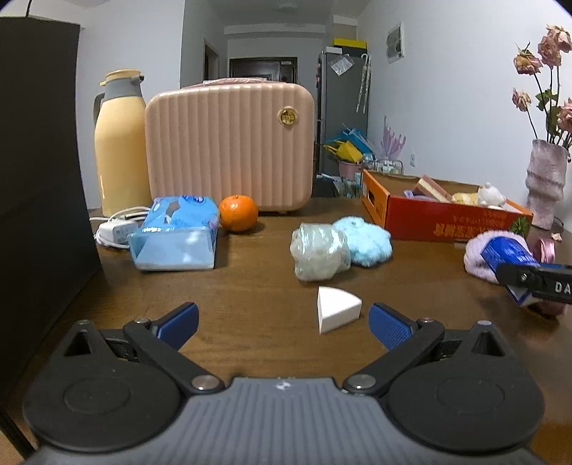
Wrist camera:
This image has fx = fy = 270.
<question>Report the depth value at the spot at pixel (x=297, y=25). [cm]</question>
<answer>339.5cm.</answer>
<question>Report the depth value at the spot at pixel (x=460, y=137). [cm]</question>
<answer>114.3cm.</answer>
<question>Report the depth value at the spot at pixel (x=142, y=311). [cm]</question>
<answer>23.5cm.</answer>
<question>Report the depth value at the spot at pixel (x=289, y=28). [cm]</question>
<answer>343.1cm.</answer>
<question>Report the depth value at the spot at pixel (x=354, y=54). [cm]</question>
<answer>247.6cm.</answer>
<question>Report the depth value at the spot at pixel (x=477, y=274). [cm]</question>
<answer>28.7cm.</answer>
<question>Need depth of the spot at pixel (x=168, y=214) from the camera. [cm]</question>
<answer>31.4cm.</answer>
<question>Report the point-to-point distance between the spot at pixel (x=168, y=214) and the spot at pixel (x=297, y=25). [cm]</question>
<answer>469.1cm.</answer>
